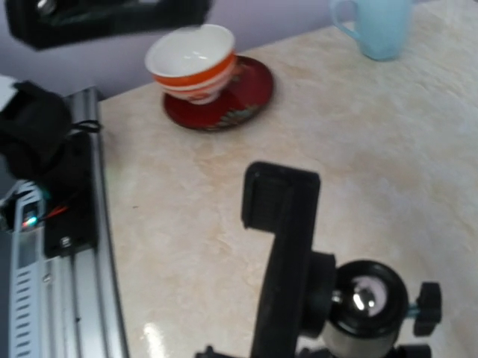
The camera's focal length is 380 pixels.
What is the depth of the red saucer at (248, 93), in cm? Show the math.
Actual size ≈ 15.1 cm
Edges: (176, 123), (271, 73)
Apparent size = √((271 - 176)² + (123 - 73)²) = 107 px
Distance from the camera = focal length · actual size / apparent size = 380 · 15.1 / 107 = 53.6 cm
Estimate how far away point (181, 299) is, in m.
0.362
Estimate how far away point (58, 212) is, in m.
0.442
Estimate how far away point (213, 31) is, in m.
0.498
